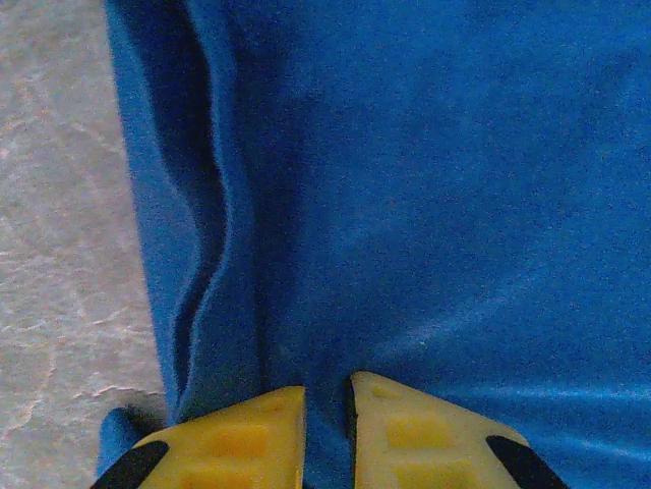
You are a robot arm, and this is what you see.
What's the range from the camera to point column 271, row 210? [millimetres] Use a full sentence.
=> From the lens, point column 271, row 210 is about 91 millimetres away.
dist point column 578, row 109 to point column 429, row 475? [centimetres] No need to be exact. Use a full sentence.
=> The estimated distance from point column 429, row 475 to point column 578, row 109 is 7 centimetres.
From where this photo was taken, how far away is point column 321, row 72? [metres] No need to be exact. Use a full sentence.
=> Seen from the camera, point column 321, row 72 lies at a depth of 0.08 metres.
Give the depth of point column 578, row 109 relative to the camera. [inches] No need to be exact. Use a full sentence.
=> Looking through the camera, point column 578, row 109 is about 3 inches away.
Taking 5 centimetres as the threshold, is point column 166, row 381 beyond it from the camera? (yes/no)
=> Yes.
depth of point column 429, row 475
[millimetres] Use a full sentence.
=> Along the camera's viewing axis, point column 429, row 475 is 59 millimetres out.
